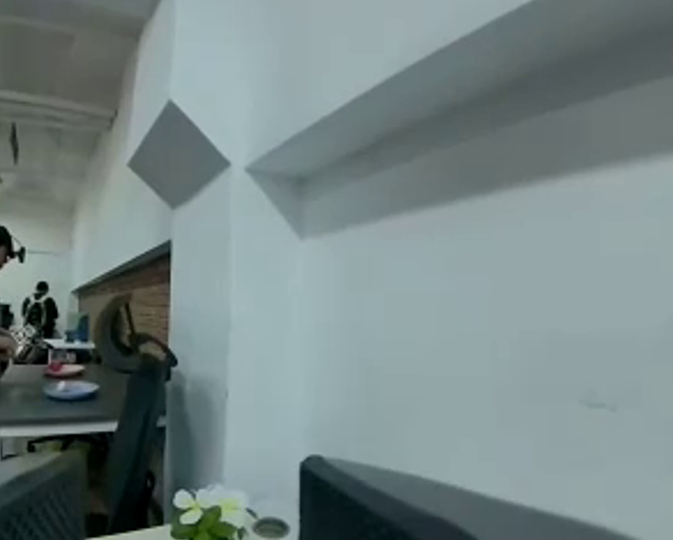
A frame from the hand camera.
camera-nearest of the spot at x=155, y=107 and the spot at x=86, y=63: spot at x=155, y=107
deeper of the spot at x=224, y=423 and the spot at x=372, y=98: spot at x=224, y=423
the spot at x=67, y=425 camera range (inches): 36.2
real distance the spot at x=146, y=130 to the spot at x=155, y=107 (inches): 3.0
the spot at x=146, y=130 observed depth (inches): 30.6
the spot at x=335, y=321 camera depth (inches): 29.8
dist the spot at x=67, y=425 to the spot at x=335, y=321 (inches): 41.3
